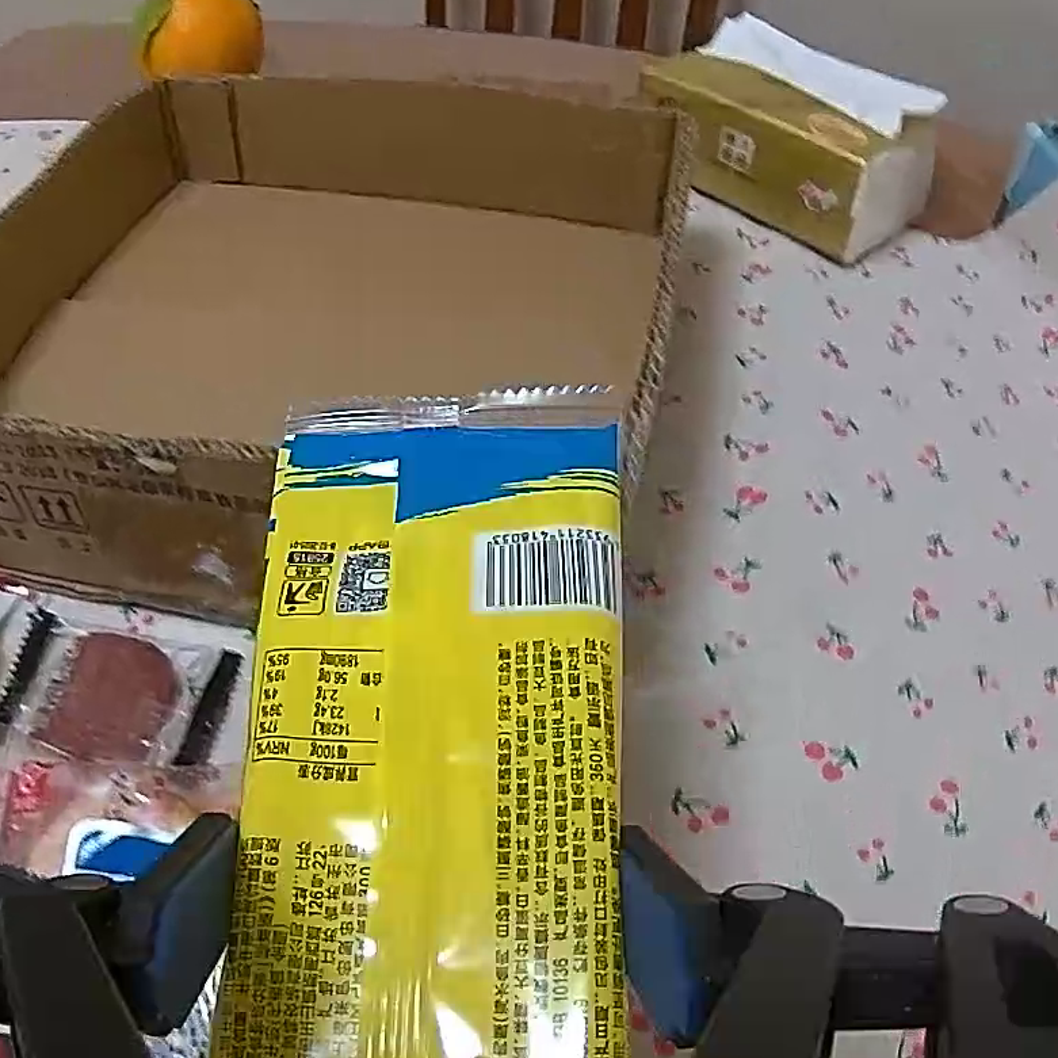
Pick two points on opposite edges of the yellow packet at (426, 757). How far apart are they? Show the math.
Physical span ≈ 5.3 cm
Opposite edges: (249, 759), (619, 756)
Apparent span = sqrt((619 - 249)^2 + (759 - 756)^2) = 370 px
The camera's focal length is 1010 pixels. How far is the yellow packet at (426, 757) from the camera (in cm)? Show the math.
Depth = focal length * physical span / apparent span = 1010 * 5.3 / 370 = 14.5 cm
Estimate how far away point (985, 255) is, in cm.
44.0
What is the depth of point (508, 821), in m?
0.13
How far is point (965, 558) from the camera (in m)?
0.33
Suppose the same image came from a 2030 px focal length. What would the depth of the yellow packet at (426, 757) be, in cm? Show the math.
Depth = focal length * physical span / apparent span = 2030 * 5.3 / 370 = 29.1 cm
